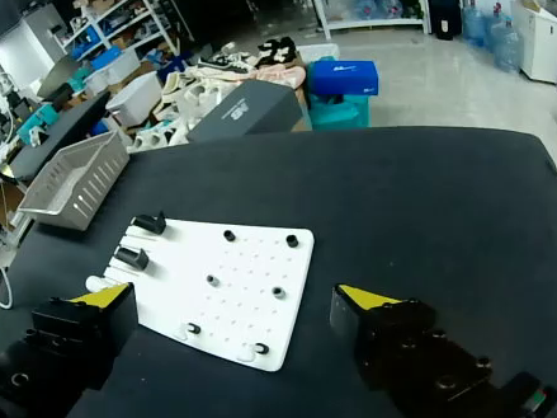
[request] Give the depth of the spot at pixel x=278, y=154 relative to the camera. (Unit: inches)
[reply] Approx. 16.2in
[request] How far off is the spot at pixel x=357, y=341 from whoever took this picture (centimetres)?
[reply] Approx. 8.4cm
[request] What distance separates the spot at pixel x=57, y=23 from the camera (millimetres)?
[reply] Approx. 2736mm
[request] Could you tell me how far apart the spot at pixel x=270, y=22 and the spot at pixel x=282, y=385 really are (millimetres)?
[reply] Approx. 4148mm
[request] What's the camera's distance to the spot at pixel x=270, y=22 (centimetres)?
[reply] Approx. 321.6cm
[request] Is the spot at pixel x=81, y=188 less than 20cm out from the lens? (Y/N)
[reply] N
